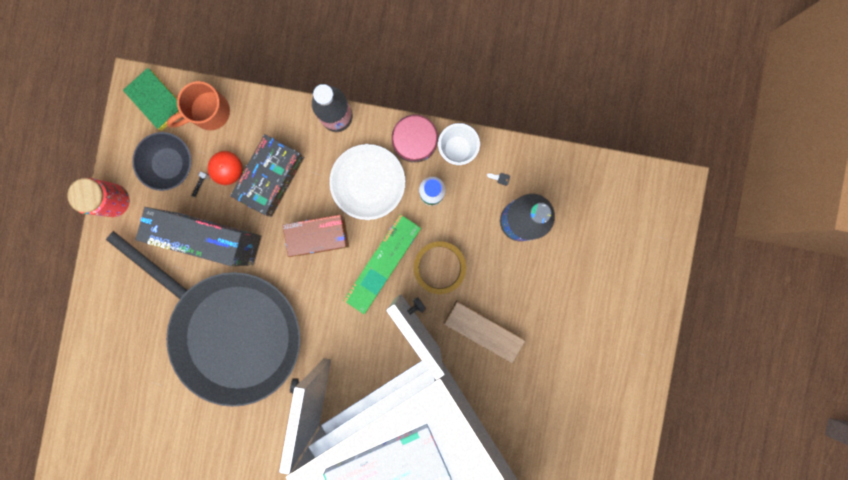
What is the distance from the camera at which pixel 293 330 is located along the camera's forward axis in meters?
1.67

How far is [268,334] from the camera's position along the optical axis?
1.69 m

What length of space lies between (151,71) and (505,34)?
3.749 feet

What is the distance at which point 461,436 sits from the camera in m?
1.31

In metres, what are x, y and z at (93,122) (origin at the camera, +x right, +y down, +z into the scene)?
(-0.903, -0.321, 2.525)

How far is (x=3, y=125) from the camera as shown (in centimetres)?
252.5

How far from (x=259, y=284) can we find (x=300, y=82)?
99.8cm

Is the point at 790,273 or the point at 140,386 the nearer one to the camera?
the point at 140,386

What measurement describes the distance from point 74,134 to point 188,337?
3.566 feet

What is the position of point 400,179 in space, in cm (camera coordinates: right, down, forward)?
(-4.3, -11.0, 167.7)

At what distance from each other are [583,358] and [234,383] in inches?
25.26

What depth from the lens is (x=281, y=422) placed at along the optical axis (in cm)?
169.5

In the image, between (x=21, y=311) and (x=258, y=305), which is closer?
(x=258, y=305)

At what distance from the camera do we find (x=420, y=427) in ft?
4.25

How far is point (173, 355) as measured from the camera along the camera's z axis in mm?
1660

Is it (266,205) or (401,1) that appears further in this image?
(401,1)

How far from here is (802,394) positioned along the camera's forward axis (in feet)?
8.24
